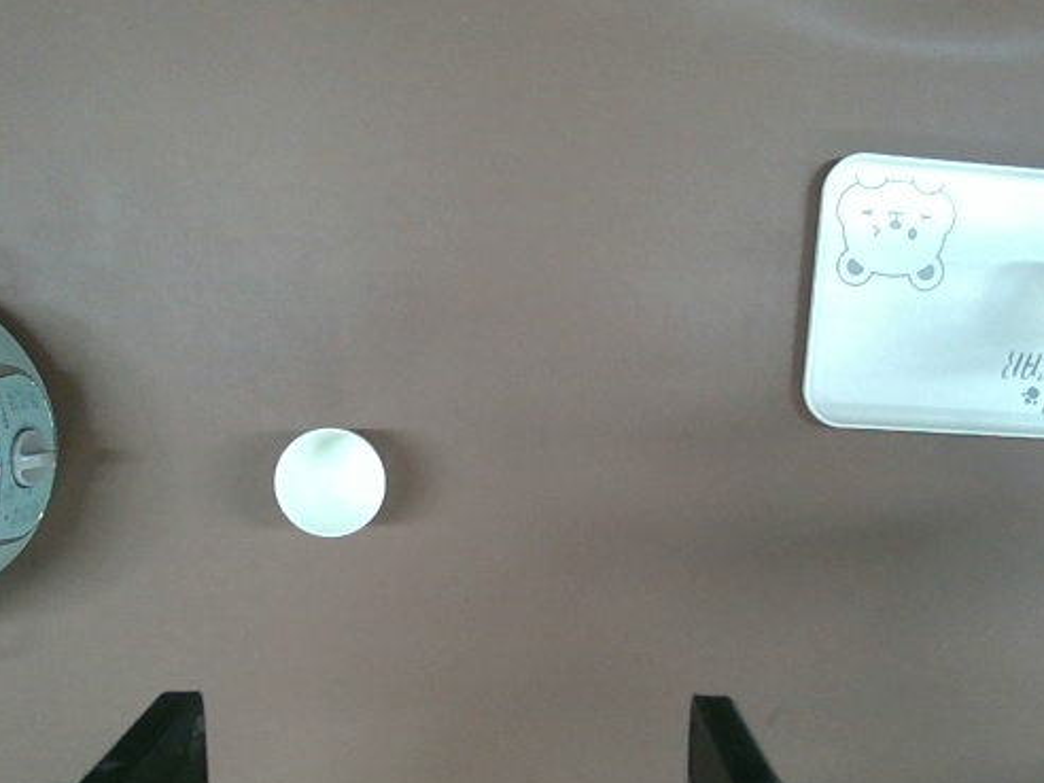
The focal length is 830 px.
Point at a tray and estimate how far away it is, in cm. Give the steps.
Pixel: (938, 336)
Opposite edges: (975, 433), (999, 167)
Span in the image = √((999 - 975)² + (433 - 167)²) = 267 px
Physical span ≈ 22.1 cm
Distance from the camera = focal length × physical span / span in the image = 830 × 22.1 / 267 = 68.7 cm
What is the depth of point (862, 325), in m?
0.677
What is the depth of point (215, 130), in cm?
62.4
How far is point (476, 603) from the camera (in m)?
0.679
